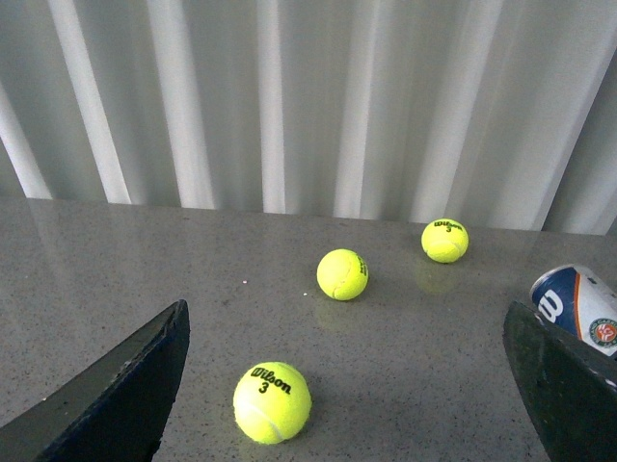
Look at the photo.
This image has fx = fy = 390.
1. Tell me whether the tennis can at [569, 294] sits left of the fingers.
Nope
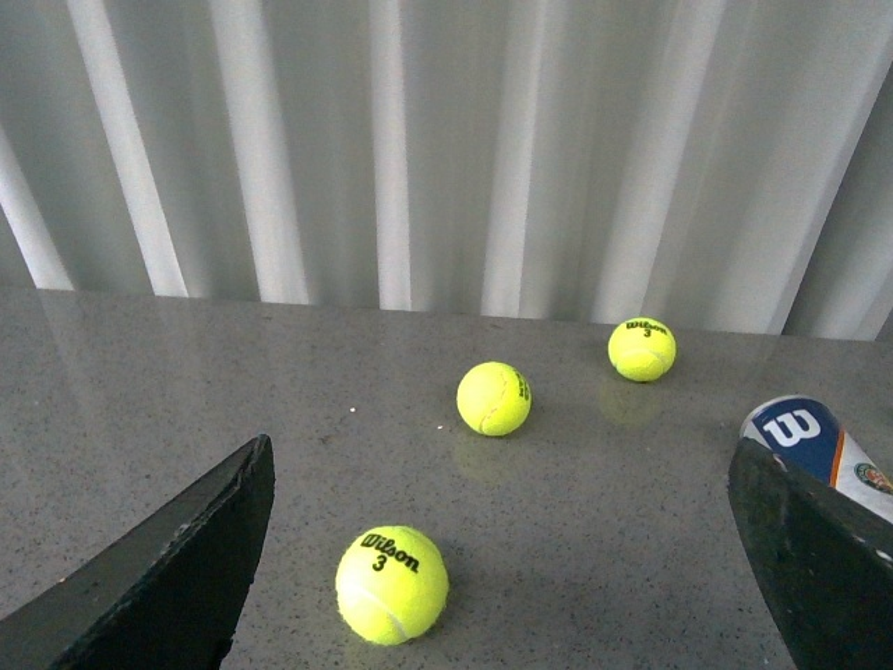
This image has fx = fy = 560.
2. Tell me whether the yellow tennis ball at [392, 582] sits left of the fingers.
Yep
